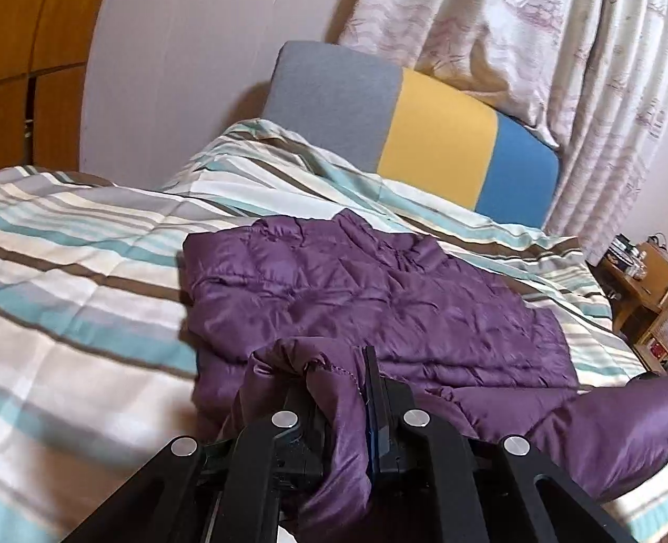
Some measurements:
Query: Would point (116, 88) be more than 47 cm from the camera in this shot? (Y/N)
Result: Y
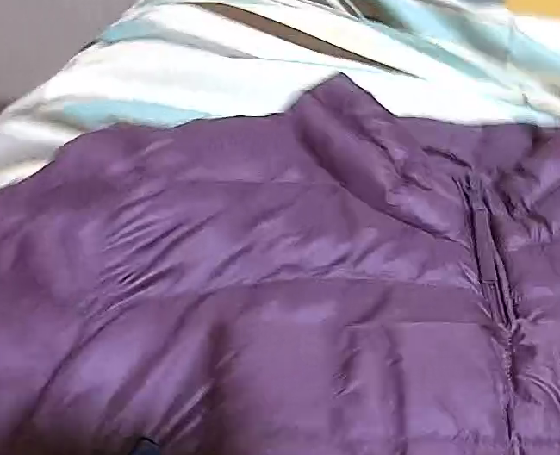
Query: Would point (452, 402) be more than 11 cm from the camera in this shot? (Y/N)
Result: Y
